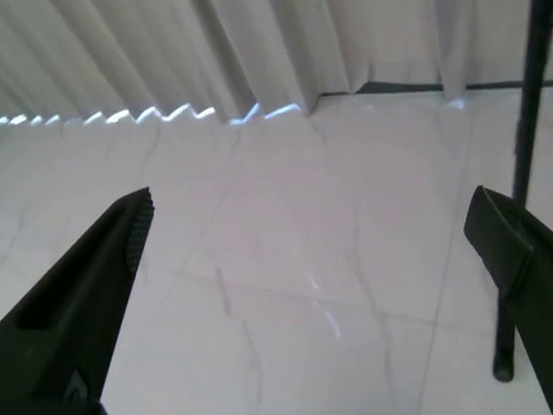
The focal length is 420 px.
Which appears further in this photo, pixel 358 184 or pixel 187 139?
pixel 187 139

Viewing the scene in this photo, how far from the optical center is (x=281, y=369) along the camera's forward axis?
104.1cm

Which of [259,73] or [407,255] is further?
[259,73]

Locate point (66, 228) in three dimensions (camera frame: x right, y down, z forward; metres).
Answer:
(-0.858, 0.085, 1.698)

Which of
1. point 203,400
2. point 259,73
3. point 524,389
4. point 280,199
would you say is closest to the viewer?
point 524,389

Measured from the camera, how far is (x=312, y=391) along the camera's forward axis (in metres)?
0.98

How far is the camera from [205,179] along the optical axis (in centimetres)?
161.5

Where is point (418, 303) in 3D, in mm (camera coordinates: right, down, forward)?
(360, 243, 1046)

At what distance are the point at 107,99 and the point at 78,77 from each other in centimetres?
16.0

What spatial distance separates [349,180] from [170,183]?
2.375 feet

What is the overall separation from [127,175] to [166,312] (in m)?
0.76

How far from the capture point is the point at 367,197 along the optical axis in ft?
4.31

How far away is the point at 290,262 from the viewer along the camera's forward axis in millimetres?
1244

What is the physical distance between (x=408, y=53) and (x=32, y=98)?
6.429ft

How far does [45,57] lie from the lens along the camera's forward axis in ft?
6.53

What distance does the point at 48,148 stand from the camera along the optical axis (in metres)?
2.18

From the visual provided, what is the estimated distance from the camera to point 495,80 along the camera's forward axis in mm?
1427

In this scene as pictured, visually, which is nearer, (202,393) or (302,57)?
(202,393)

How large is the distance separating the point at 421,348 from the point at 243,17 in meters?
1.22

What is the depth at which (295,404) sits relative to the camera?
97.5 cm

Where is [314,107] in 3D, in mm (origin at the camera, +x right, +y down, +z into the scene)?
(156, -400, 1677)

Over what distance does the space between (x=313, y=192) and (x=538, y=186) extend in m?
0.65

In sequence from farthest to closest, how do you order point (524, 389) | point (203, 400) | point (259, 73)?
1. point (259, 73)
2. point (203, 400)
3. point (524, 389)
